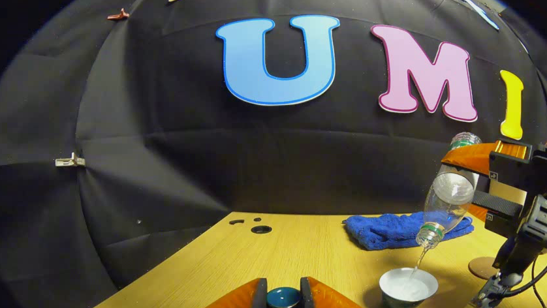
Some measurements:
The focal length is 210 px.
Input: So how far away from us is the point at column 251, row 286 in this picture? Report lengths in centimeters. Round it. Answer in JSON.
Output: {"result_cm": 11}
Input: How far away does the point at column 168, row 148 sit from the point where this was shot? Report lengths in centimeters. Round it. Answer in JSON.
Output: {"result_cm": 58}
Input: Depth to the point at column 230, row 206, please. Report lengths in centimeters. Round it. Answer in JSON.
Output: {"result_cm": 65}
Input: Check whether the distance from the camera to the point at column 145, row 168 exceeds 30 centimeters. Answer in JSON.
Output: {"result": true}
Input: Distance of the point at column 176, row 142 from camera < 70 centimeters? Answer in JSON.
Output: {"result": true}
